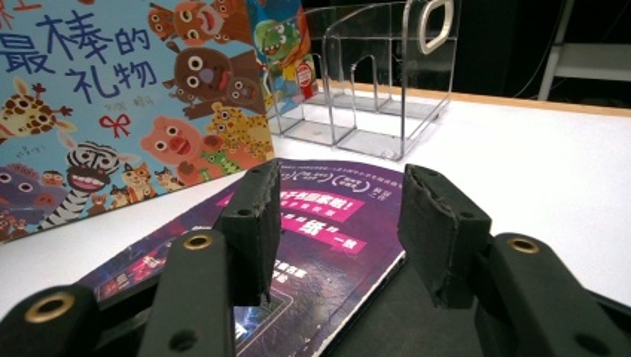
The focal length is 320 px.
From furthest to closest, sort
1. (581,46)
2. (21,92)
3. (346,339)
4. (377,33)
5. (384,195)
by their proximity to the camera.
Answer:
(581,46)
(377,33)
(21,92)
(384,195)
(346,339)

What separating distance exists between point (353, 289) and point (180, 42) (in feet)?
0.820

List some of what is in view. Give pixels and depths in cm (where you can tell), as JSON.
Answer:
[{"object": "black notebook", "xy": [402, 313], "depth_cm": 14.6}, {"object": "clear acrylic rack", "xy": [372, 82]}, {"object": "purple magazine", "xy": [313, 216], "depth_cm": 19.8}]

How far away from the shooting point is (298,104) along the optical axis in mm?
470

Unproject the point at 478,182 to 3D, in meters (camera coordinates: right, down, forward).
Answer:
(0.141, 0.003, 0.277)

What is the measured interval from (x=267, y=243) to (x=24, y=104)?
0.941 feet

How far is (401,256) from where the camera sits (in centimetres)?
16.4

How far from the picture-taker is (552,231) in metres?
0.222

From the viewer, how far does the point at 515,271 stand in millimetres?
61

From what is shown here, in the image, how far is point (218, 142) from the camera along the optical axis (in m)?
0.326

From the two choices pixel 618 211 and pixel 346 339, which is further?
pixel 618 211

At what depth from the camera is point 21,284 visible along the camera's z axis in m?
0.248

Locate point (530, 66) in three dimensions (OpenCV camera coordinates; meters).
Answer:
(1.068, -0.555, 1.587)

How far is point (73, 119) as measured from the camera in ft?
0.888

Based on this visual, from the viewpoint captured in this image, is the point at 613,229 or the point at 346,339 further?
the point at 613,229

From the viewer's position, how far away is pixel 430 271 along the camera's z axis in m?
0.085

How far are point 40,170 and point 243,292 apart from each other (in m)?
0.298

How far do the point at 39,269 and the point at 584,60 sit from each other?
1.979 m
